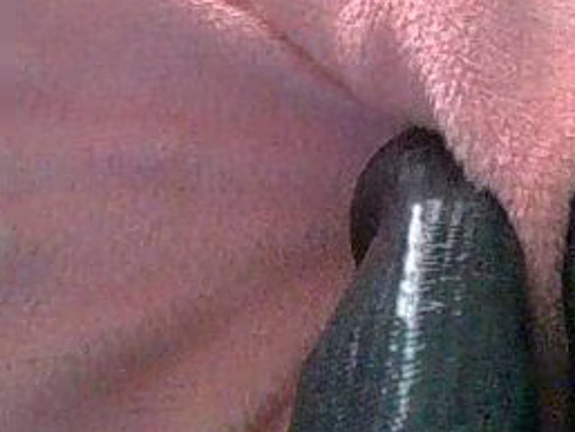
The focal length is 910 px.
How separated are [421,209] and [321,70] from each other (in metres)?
0.04

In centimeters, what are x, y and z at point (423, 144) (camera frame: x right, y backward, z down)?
(1.2, -7.9, -0.6)

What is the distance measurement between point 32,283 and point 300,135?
0.03m

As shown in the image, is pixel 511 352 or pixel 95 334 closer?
pixel 511 352

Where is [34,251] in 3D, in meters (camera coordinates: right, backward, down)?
(-0.026, -0.102, 0.003)

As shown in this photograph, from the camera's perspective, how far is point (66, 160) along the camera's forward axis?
0.11 m

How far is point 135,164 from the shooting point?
10.7cm

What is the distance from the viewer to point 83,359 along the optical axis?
0.10 m

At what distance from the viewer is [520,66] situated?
0.08 metres

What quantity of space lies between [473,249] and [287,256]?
1.54 inches

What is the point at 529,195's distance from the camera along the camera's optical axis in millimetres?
71

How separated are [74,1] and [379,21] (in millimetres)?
39

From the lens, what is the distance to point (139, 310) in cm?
9.9

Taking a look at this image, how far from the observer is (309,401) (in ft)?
0.22

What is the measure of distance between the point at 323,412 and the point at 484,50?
3.6cm

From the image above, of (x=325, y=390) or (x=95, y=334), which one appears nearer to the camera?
(x=325, y=390)

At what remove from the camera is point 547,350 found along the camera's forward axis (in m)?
0.07

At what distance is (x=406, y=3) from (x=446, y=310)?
36mm

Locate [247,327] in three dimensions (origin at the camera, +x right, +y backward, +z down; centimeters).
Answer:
(-0.4, -10.0, 1.2)

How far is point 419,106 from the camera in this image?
0.08 meters
